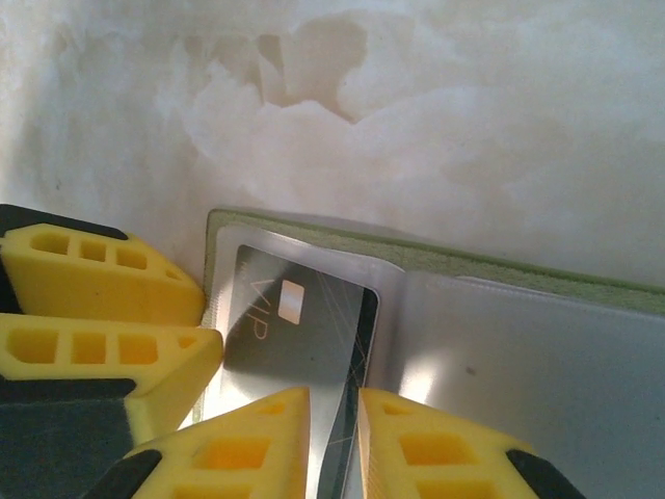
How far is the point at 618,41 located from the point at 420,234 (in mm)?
56

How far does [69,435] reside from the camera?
0.092 m

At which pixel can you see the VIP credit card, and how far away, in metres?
(297,322), 0.122 metres

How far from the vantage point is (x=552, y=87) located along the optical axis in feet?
0.283

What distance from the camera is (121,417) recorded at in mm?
97

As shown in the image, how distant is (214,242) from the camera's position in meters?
0.144

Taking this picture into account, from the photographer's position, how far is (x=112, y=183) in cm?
17.6

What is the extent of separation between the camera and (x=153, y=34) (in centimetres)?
15.6

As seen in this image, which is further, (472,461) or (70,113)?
(70,113)

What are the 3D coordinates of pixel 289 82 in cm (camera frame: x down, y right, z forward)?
(-5.2, -1.3, 12.3)

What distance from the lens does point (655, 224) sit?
78 millimetres

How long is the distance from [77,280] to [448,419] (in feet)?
0.374

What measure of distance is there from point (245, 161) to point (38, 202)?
0.150 metres

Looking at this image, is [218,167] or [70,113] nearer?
[218,167]

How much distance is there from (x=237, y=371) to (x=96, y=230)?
6.9 cm

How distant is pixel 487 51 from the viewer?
9.2 cm

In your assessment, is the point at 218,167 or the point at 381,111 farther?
the point at 218,167

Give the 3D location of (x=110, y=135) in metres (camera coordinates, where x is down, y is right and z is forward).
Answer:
(-0.051, -0.096, 0.175)
